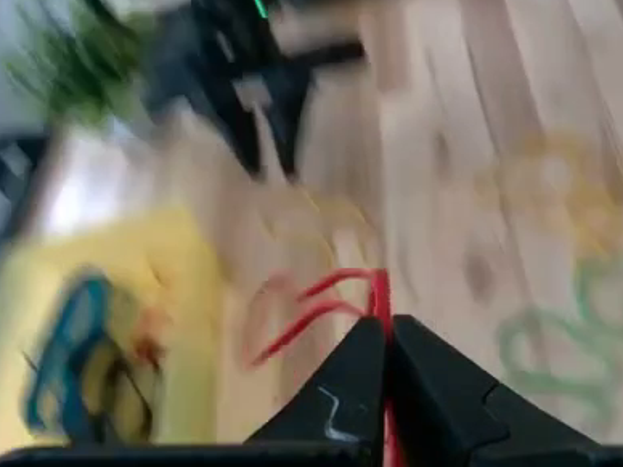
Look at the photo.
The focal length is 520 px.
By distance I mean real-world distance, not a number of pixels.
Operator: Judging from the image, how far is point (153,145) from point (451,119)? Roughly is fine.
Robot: 33 cm.
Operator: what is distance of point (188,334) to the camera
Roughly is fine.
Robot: 38 cm.
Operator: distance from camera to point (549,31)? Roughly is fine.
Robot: 46 cm.
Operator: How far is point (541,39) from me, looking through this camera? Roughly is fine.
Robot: 46 cm.
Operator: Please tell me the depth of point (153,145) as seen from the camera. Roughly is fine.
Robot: 59 cm.
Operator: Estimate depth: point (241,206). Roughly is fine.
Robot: 49 cm.
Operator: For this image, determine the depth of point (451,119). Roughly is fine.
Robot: 45 cm.
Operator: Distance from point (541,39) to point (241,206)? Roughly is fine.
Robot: 31 cm.
